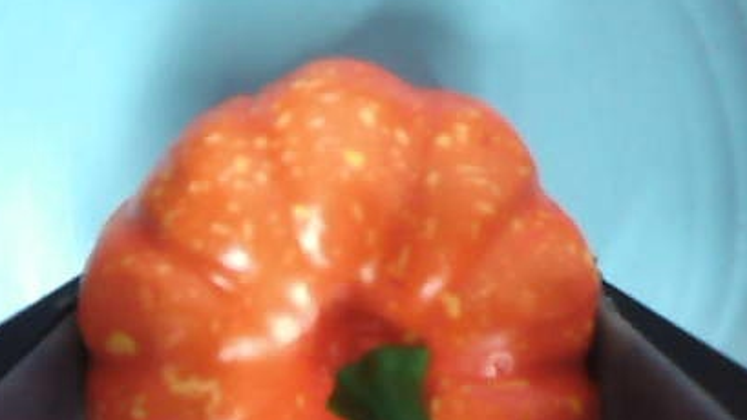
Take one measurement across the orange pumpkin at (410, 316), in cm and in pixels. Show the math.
Real size ≈ 6.8 cm
Edges: (79, 316), (594, 316)
Size in the image = 594 - 79 = 515 px
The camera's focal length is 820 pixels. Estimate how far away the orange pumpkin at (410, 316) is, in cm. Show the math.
Depth = focal length * real size / size in the image = 820 * 6.8 / 515 = 10.8 cm
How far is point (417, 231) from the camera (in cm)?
10.4
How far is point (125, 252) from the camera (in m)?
0.105
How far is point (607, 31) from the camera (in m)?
0.159
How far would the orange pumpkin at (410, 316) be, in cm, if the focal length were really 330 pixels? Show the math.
Depth = focal length * real size / size in the image = 330 * 6.8 / 515 = 4.4 cm
